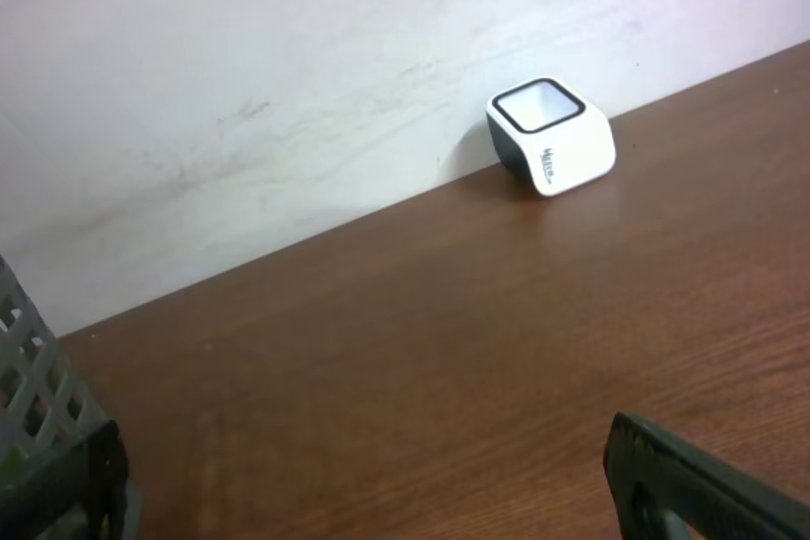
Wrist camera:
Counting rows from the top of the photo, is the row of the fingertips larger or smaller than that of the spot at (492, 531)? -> The row number is smaller for the fingertips.
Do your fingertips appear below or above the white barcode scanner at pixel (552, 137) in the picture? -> The fingertips appear below the white barcode scanner at pixel (552, 137) in the picture.
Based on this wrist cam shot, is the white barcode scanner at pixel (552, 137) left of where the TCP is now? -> No.
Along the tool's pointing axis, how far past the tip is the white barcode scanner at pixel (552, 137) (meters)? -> Around 0.412 m forward.
